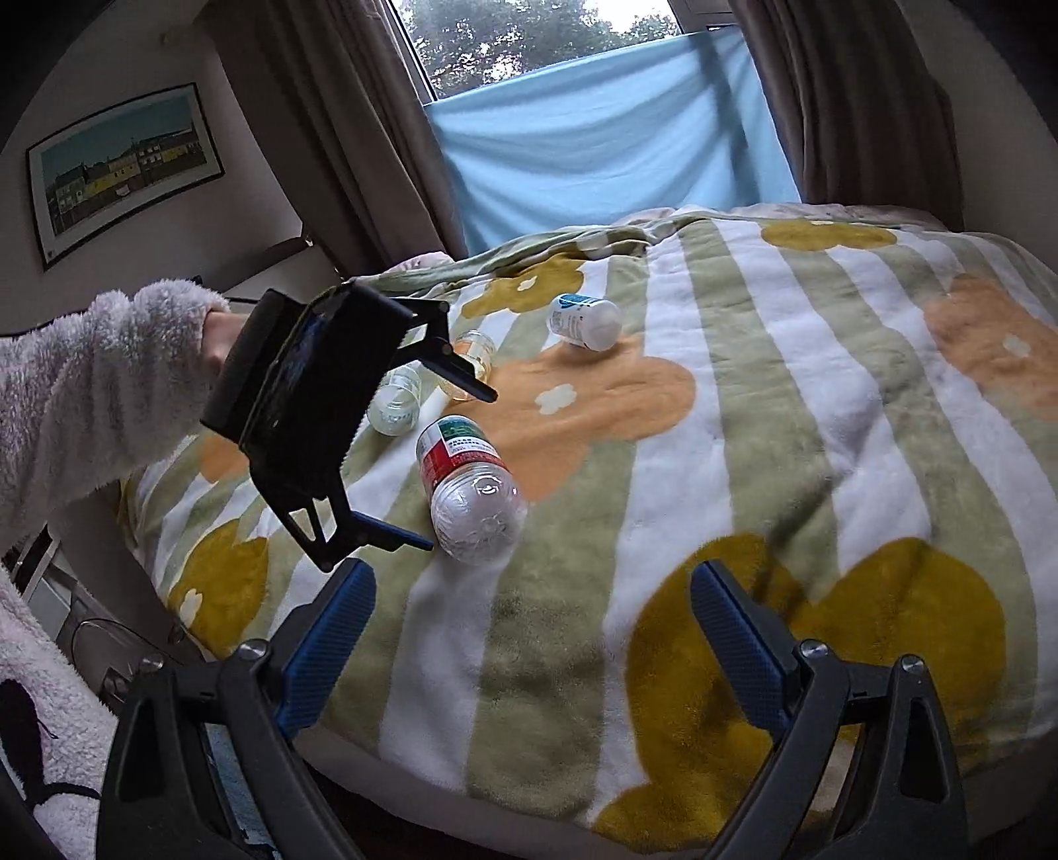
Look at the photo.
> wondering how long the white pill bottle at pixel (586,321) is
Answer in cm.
8.6 cm
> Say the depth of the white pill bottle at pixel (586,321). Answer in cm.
42.8 cm
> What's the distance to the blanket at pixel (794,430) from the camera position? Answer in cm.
23.9 cm
